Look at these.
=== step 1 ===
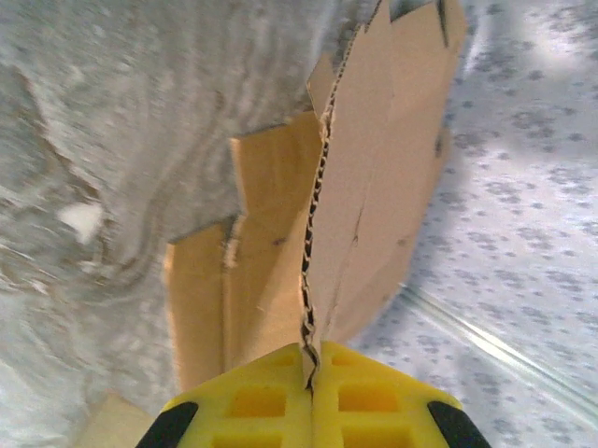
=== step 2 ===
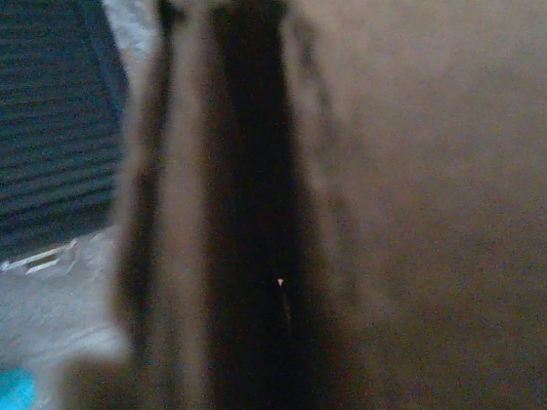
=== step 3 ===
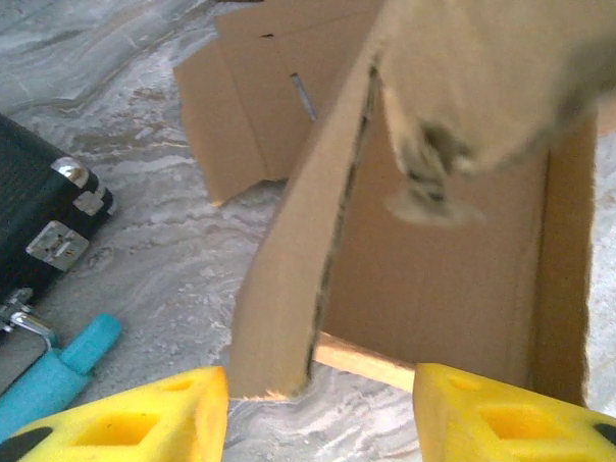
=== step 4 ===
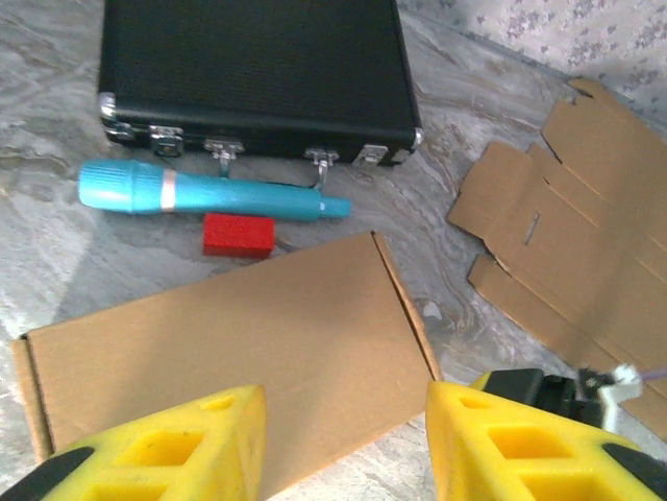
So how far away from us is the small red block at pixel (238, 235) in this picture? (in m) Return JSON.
{"value_m": 0.355}

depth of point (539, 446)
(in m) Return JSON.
{"value_m": 0.070}

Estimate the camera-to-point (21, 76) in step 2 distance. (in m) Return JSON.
{"value_m": 0.136}

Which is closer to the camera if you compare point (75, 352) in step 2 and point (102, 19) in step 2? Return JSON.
{"value": "point (102, 19) in step 2"}

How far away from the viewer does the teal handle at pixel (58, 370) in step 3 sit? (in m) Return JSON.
{"value_m": 0.243}

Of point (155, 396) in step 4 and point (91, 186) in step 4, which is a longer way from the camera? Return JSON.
{"value": "point (91, 186) in step 4"}

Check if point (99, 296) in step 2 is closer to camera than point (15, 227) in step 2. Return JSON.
{"value": false}

